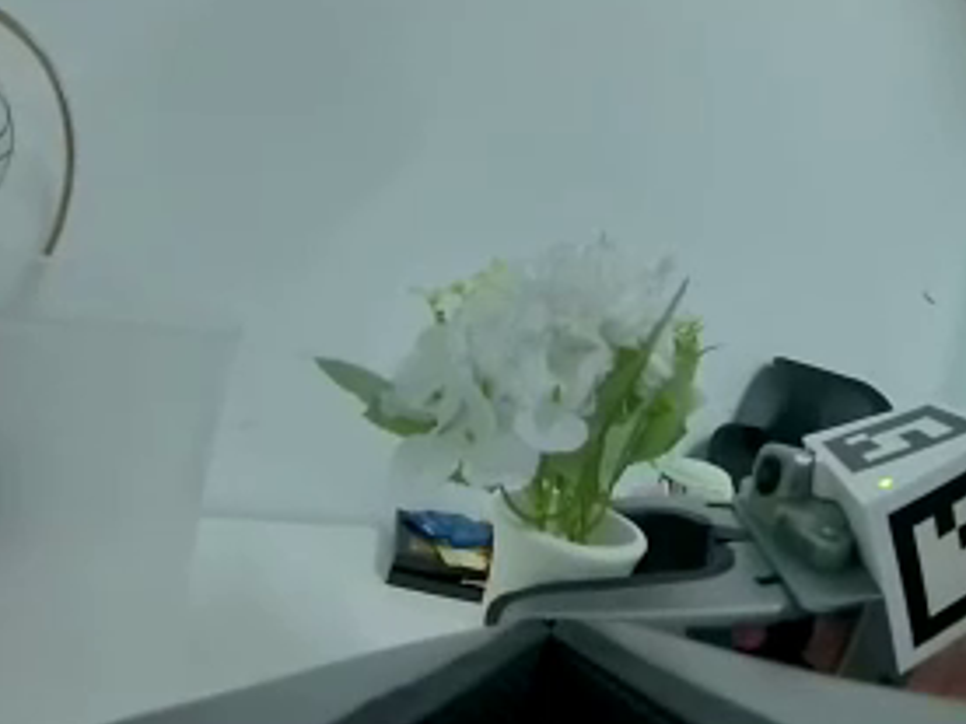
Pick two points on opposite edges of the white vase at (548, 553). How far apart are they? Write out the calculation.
Real size: about 4.9 cm
Edge pixels: (495, 549), (638, 560)
Size in the image = sqrt((638 - 495)^2 + (560 - 549)^2) = 143 px
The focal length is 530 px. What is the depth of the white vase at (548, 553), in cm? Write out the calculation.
Distance from the camera = focal length * real size / size in the image = 530 * 4.9 / 143 = 18.2 cm
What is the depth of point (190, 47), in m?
0.392
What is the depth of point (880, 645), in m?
0.145
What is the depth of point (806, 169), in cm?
87.4
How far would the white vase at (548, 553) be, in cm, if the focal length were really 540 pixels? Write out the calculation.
Distance from the camera = focal length * real size / size in the image = 540 * 4.9 / 143 = 18.5 cm
